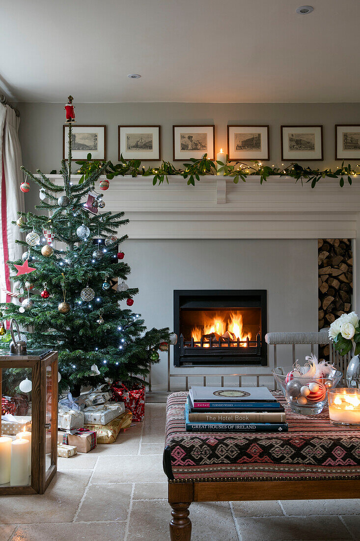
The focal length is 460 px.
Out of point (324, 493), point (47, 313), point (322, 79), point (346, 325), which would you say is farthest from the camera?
point (322, 79)

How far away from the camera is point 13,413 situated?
202cm

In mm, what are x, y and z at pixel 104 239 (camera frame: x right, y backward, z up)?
(-525, -3248, 218)

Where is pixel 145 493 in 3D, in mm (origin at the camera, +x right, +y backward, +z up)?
(-156, -2072, -991)

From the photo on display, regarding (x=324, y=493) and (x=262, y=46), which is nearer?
(x=324, y=493)

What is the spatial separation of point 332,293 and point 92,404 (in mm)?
2579

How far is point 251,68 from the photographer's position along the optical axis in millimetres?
3652

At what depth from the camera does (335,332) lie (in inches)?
71.6

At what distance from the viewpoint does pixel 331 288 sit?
4.50 meters

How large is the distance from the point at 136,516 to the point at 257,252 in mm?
2997

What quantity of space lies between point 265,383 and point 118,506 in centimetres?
267

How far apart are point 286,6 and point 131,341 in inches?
93.5

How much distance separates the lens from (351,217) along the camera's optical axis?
174 inches

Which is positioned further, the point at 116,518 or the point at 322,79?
the point at 322,79

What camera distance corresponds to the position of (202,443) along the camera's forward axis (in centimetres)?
148

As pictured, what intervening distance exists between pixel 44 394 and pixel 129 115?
120 inches

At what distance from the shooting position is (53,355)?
2227 mm

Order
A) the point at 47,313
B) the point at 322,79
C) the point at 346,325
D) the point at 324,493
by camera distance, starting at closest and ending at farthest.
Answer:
1. the point at 324,493
2. the point at 346,325
3. the point at 47,313
4. the point at 322,79

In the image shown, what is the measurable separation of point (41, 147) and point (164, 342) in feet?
7.15

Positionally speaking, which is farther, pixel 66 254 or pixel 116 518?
pixel 66 254

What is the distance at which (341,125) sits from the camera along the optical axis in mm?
4348

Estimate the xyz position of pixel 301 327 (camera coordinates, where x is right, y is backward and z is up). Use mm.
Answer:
(1165, -4445, -543)

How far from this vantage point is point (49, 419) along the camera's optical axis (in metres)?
2.15
